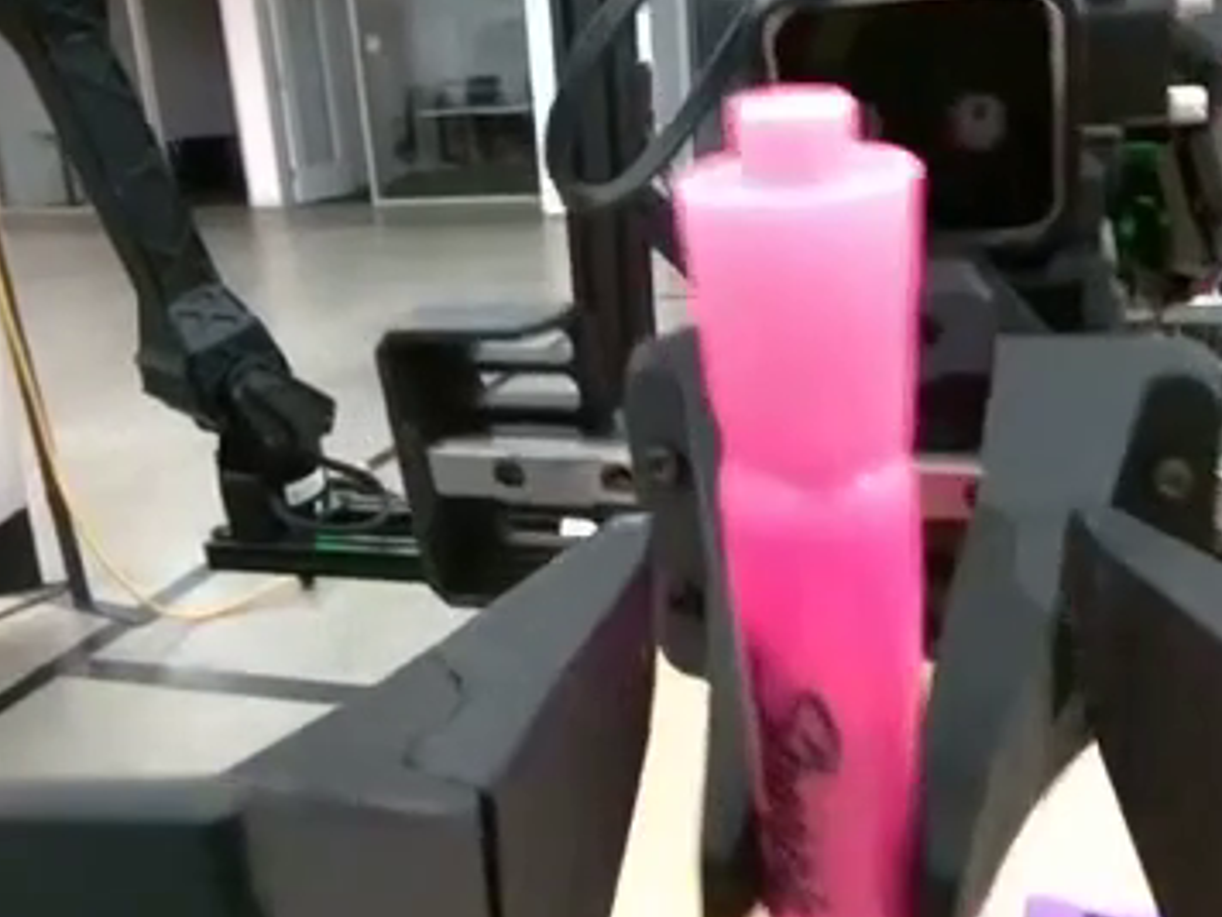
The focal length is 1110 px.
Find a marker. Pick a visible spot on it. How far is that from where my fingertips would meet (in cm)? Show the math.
Where the fingertips would meet: at (855, 552), depth ≈ 10.9 cm
Marker: at (804, 204), depth ≈ 7.6 cm
Forward = object depth − fingertip depth = 7.6 − 10.9 = -3.3 cm
Right of the fingertips ≈ -0.7 cm
Down from the fingertips ≈ -2.9 cm
Total distance = √(forward² + right² + down²) = √((-3.3)² + (-0.7)² + (-2.9)²) = 4.4 cm
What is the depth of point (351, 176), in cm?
560.9
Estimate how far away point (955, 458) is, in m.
0.171
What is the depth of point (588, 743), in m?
0.077
